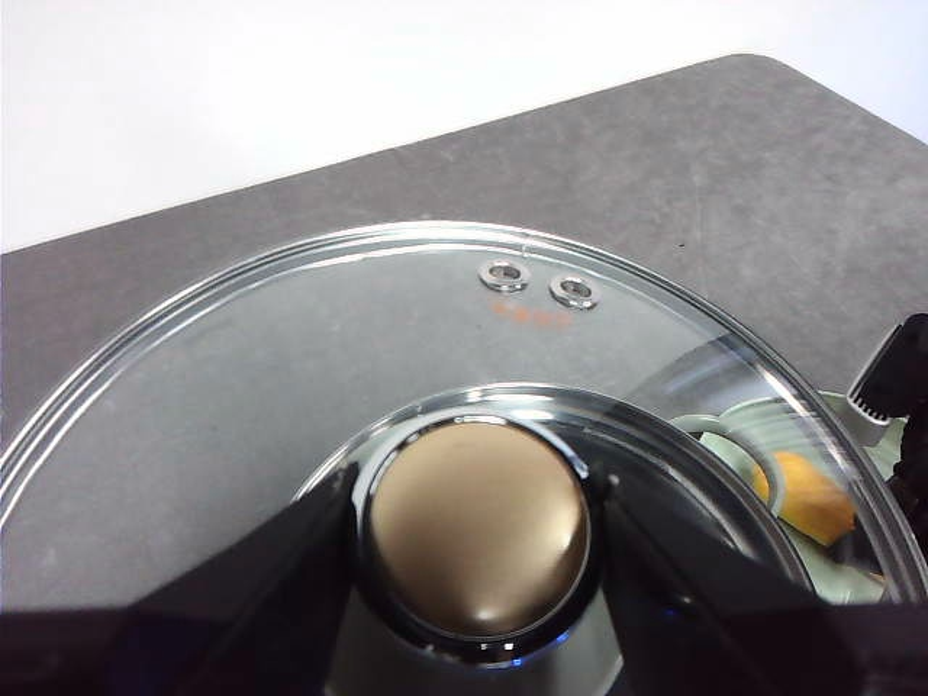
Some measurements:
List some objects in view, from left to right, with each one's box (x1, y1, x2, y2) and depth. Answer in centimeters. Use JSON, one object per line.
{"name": "metal washer", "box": [478, 260, 531, 293], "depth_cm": 19.5}
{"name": "metal washer", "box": [548, 274, 602, 310], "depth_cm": 19.4}

